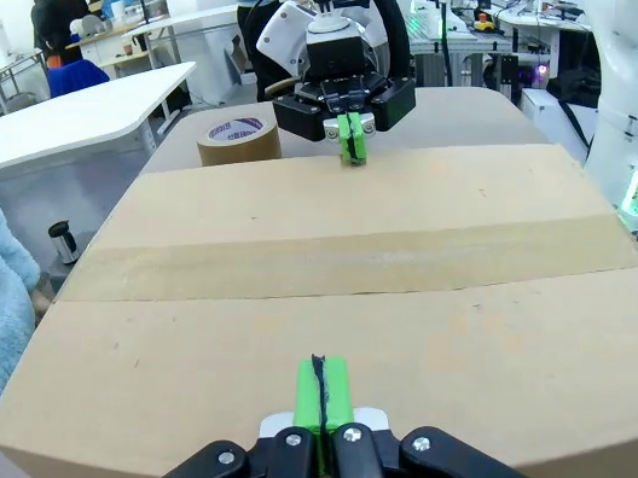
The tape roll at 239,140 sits 52.7 cm from the camera.
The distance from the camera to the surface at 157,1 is 374.1 cm.
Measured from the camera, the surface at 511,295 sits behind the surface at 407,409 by 3.8 cm.
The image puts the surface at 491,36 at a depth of 189.8 cm.
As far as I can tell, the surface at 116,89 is 117.7 cm from the camera.
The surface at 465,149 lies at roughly 29.7 cm from the camera.
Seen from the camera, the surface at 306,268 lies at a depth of 21.3 cm.
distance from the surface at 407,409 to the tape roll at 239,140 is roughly 44.2 cm
